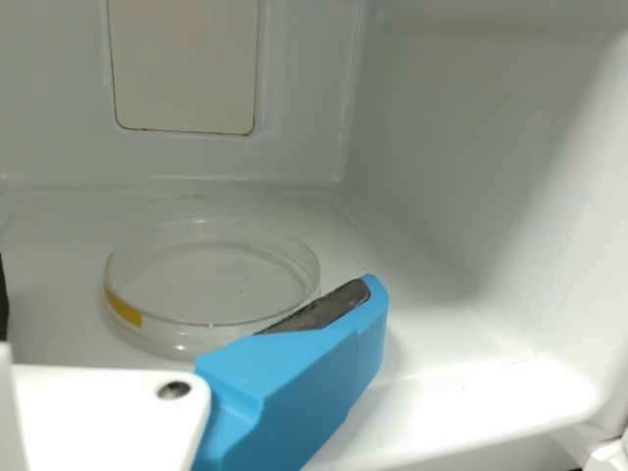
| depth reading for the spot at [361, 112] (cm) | 35 |
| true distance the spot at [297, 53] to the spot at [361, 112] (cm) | 7 |
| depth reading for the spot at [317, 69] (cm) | 35 |
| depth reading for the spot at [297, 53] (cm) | 34 |
